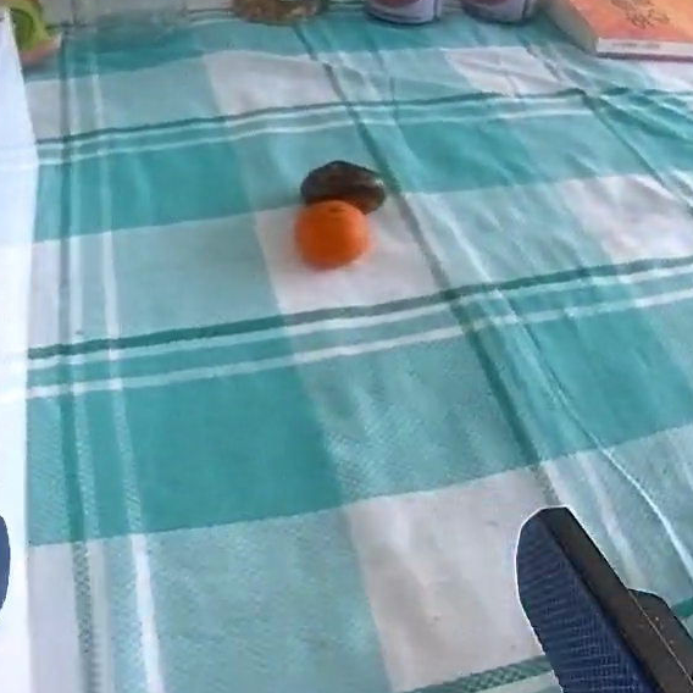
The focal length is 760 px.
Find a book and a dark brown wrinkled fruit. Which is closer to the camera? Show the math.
Book: at (636, 12), depth ≈ 54.9 cm
Dark brown wrinkled fruit: at (338, 183), depth ≈ 36.9 cm
Comparison: 36.9 < 54.9
Closer: dark brown wrinkled fruit
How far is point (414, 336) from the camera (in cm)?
33.3
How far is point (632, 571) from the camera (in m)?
0.249
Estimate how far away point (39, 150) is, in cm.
44.2
